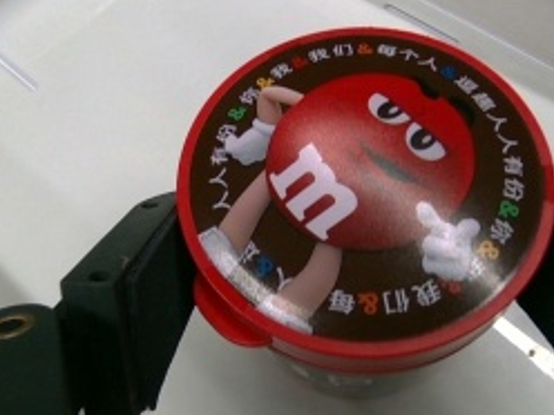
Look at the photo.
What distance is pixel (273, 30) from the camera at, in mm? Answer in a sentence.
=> From where the picture was taken, pixel (273, 30) is about 197 mm away.
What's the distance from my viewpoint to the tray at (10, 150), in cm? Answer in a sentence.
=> The camera sees the tray at (10, 150) at a depth of 19 cm.
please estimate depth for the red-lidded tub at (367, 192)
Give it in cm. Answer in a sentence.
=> The camera is separated from the red-lidded tub at (367, 192) by 8 cm.
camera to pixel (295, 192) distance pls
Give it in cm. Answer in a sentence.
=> Pixel (295, 192) is at a depth of 8 cm.
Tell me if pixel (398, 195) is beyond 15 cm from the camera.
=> No
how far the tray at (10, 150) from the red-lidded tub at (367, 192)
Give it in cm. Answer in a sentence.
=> The real-world distance between the tray at (10, 150) and the red-lidded tub at (367, 192) is approximately 16 cm.
